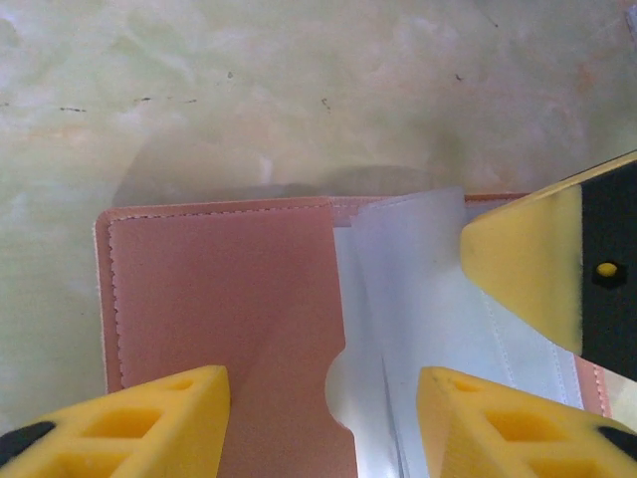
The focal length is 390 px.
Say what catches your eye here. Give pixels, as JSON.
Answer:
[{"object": "clear pockets", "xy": [428, 289]}]

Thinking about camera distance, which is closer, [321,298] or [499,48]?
[321,298]

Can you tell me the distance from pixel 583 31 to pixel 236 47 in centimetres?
14.8

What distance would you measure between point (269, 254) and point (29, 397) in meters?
0.063

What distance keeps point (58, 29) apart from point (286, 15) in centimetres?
6.0

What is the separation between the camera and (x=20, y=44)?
3.63 inches

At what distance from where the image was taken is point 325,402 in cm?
10.5

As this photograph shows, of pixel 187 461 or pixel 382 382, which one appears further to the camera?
pixel 382 382

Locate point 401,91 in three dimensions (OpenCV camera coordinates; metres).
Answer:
(0.027, -0.049, 0.129)

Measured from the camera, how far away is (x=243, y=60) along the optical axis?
0.364 ft

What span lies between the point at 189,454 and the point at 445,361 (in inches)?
3.09

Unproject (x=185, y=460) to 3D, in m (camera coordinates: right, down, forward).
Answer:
(-0.023, 0.039, 0.068)

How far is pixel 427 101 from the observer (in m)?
0.132

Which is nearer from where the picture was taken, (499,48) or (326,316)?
(326,316)

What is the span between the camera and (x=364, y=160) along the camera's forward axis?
0.122 m

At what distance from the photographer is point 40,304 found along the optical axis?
0.294 feet

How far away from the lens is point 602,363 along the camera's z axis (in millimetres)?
80

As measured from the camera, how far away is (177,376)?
0.272 feet
